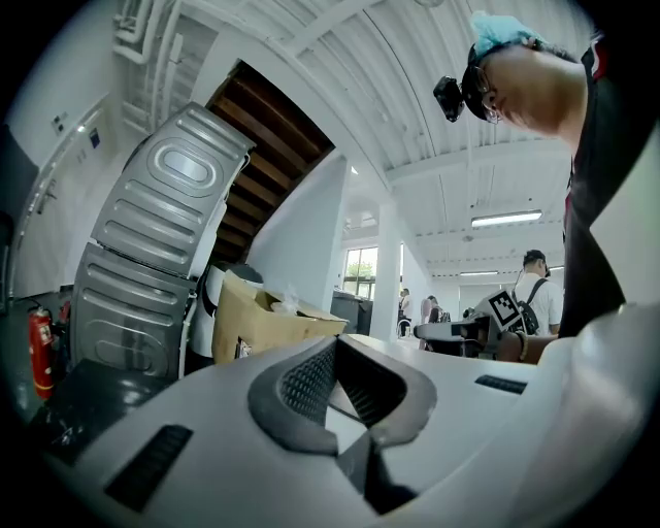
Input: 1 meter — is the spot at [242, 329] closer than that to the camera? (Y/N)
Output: Y
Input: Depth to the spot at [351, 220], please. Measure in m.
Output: That's 3.067 meters.
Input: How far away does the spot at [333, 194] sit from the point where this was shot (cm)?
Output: Close to 145.6 centimeters.
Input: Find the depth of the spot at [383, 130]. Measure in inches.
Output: It's 52.7 inches away.
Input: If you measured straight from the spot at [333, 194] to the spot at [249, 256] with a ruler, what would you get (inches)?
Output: My estimate is 67.7 inches.
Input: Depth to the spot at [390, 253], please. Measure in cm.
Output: That's 185.4 centimeters.
